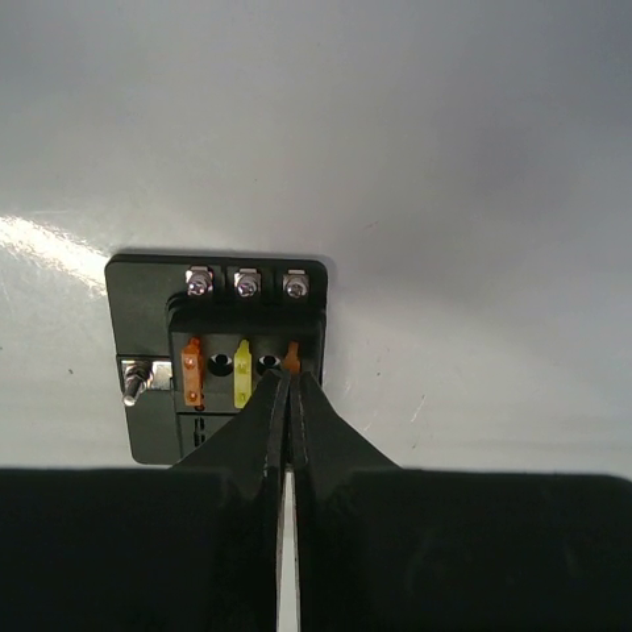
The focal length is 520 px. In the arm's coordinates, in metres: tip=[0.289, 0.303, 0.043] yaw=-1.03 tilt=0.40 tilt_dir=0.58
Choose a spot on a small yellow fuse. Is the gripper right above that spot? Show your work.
Small yellow fuse: at (244, 354)
Spot straight below the gripper: (281, 361)
Error right in the image ≈ -0.011 m
Error up in the image ≈ 0.005 m
Image right, in the arm's axes = (cos(yaw), sin(yaw)) = (cos(-1.03), sin(-1.03)) = (0.515, -0.857)
Image up, in the arm's axes = (-sin(yaw), cos(yaw)) = (0.857, 0.515)
Move = error right * image right + error up * image up = -0.011 * (0.515, -0.857) + 0.005 * (0.857, 0.515) = (-0.001, 0.012) m
New position = tip + move = (0.289, 0.303) + (-0.001, 0.012) = (0.288, 0.315) m
Distance to move = sqrt((-0.001)^2 + 0.012^2) = 0.012 m
Lined up (within 0.02 m)? 0.012 < 0.02, so yes
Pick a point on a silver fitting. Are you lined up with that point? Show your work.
Silver fitting: at (199, 277)
Spot straight below the gripper: (281, 361)
Error right in the image ≈ -0.026 m
Error up in the image ≈ 0.023 m
Image right, in the arm's axes = (cos(yaw), sin(yaw)) = (cos(-1.03), sin(-1.03)) = (0.515, -0.857)
Image up, in the arm's axes = (-sin(yaw), cos(yaw)) = (0.857, 0.515)
Move = error right * image right + error up * image up = -0.026 * (0.515, -0.857) + 0.023 * (0.857, 0.515) = (0.006, 0.034) m
New position = tip + move = (0.289, 0.303) + (0.006, 0.034) = (0.295, 0.337) m
Distance to move = sqrt(0.006^2 + 0.034^2) = 0.035 m
Lined up (within 0.02 m)? 0.035 >= 0.02, so no
